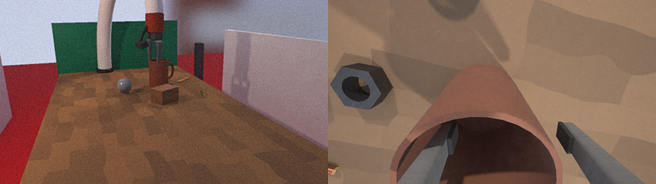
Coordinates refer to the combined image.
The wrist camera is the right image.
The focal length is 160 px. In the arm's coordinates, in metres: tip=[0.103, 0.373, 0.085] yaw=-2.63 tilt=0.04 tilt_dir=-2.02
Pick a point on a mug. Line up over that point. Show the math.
Mug: pixel (484, 137)
Spot straight below the gripper: (498, 91)
Error right in the image: about -0.016 m
Error up in the image: about -0.049 m
Image right, in the arm's axes = (cos(yaw), sin(yaw)) = (cos(-2.63), sin(-2.63)) = (-0.872, -0.490)
Image up, in the arm's axes = (-sin(yaw), cos(yaw)) = (0.490, -0.872)
Move = error right * image right + error up * image up = -0.016 * (-0.872, -0.490) + (-0.049) * (0.490, -0.872) = (-0.010, 0.051) m
Goal = tip + move = (0.103, 0.373) + (-0.010, 0.051) = (0.093, 0.424) m
Distance to move = sqrt((-0.010)^2 + 0.051^2) = 0.052 m
Lined up already (within 0.02 m)? 0.052 >= 0.02, so no
